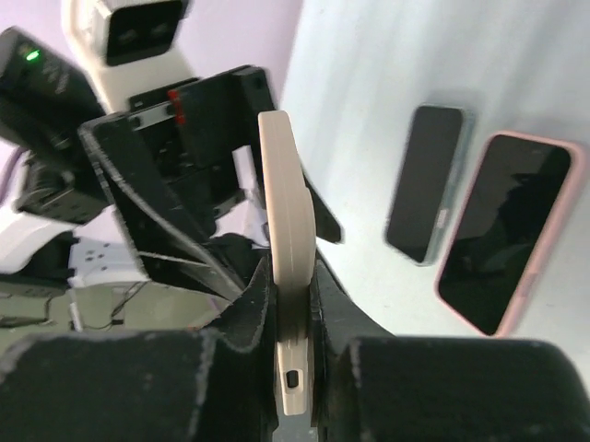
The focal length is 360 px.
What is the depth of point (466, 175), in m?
0.308
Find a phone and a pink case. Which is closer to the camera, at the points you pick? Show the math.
Phone: at (529, 175), depth ≈ 24.7 cm
Pink case: at (572, 183), depth ≈ 22.4 cm
Depths: 22.4 < 24.7
Closer to the camera: pink case
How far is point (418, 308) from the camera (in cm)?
35.6
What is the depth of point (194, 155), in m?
0.227
